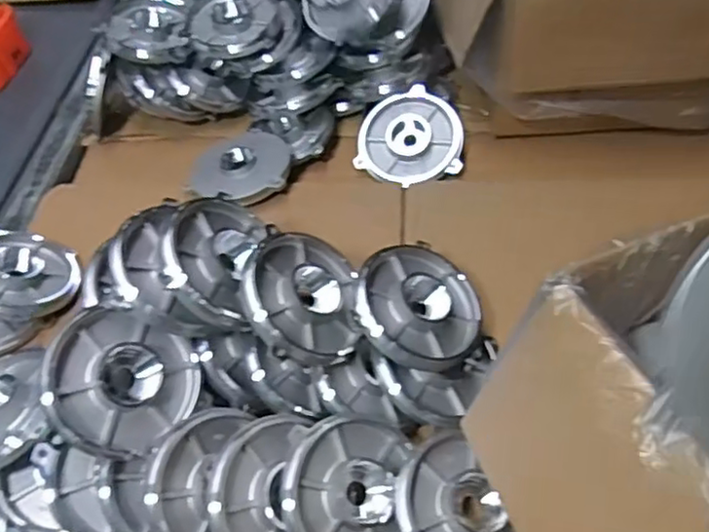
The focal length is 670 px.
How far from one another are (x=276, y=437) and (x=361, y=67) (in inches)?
20.18

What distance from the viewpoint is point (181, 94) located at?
2.737 feet

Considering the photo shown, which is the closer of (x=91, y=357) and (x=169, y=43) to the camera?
(x=91, y=357)

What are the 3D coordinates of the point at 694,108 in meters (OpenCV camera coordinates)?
(0.375, -0.173, 0.739)

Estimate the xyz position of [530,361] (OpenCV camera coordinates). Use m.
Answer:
(0.101, 0.055, 0.388)

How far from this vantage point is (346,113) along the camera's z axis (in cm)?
85.3

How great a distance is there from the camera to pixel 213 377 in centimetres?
53.7

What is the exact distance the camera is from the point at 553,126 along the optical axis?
80.4cm

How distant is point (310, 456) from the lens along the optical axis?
485mm

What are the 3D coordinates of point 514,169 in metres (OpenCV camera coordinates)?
(0.202, -0.122, 0.846)

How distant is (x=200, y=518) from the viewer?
1.544 feet

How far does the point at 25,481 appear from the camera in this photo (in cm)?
53.8

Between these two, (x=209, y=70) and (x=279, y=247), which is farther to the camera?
(x=209, y=70)

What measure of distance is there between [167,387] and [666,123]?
1.989 ft

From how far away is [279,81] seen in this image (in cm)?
82.2

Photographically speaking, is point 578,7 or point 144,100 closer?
point 578,7

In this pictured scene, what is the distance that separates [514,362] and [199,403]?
252 millimetres

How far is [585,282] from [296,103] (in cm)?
51.8

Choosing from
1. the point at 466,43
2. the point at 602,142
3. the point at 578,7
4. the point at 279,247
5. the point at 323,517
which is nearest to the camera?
the point at 323,517

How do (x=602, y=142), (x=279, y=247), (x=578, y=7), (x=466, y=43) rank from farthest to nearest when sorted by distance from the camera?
(x=602, y=142) → (x=466, y=43) → (x=578, y=7) → (x=279, y=247)

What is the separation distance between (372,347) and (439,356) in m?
0.055

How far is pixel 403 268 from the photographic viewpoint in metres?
0.581

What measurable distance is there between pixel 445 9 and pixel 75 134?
48.8 centimetres
